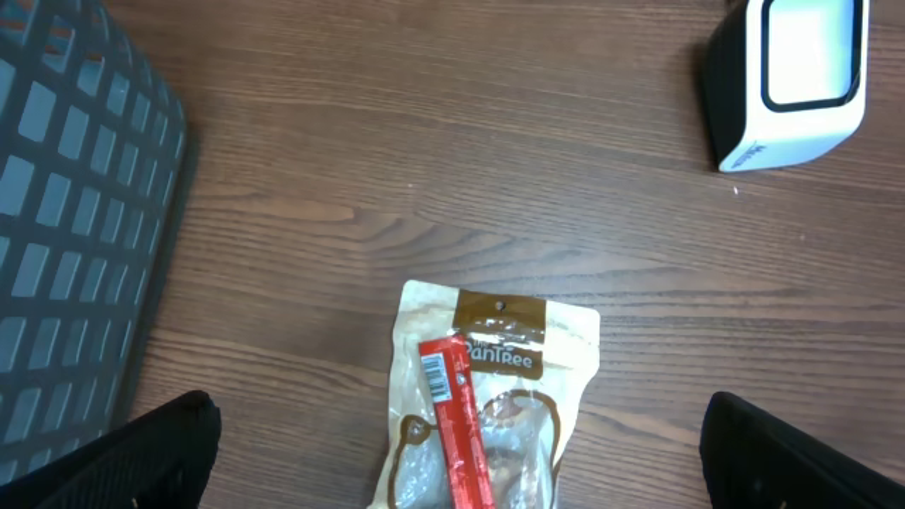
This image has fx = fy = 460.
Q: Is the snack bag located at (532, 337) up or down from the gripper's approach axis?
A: Down.
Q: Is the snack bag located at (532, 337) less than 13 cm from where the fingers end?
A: No.
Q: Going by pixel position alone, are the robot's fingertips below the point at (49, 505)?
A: No.
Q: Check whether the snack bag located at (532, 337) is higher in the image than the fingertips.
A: Yes.
